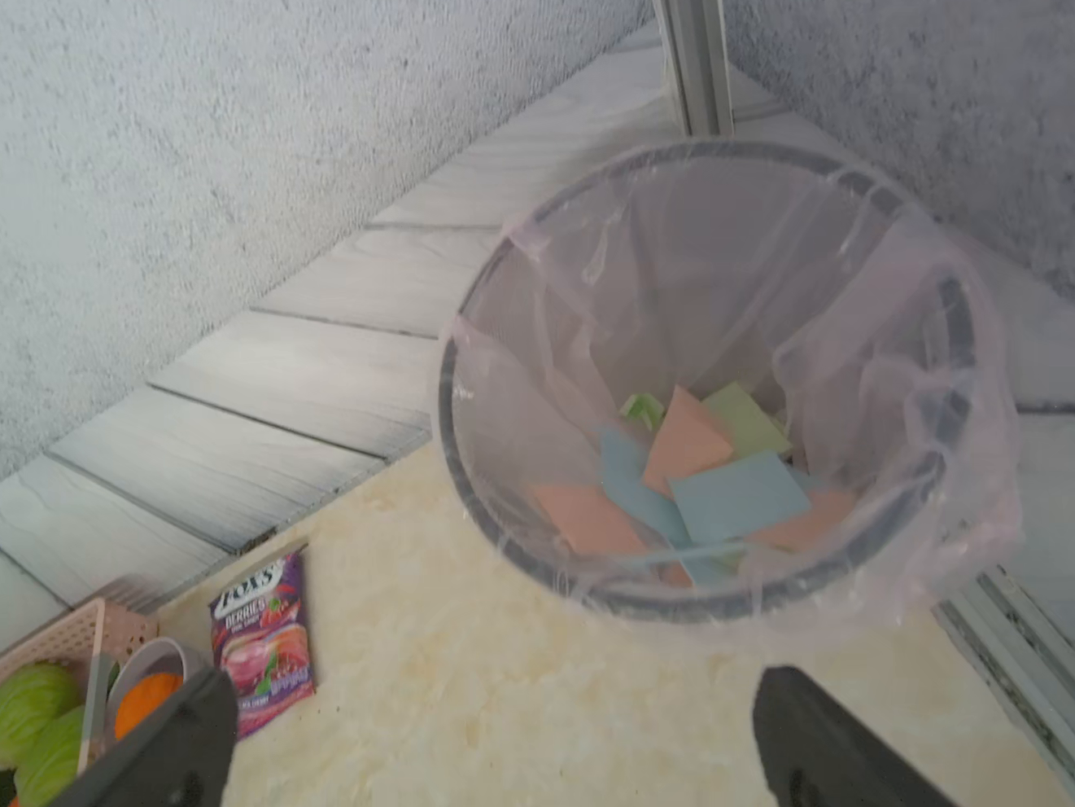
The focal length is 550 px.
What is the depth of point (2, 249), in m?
0.401
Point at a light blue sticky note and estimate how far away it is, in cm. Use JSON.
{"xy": [749, 494], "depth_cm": 34.1}
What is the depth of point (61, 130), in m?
0.363
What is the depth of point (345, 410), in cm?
58.6
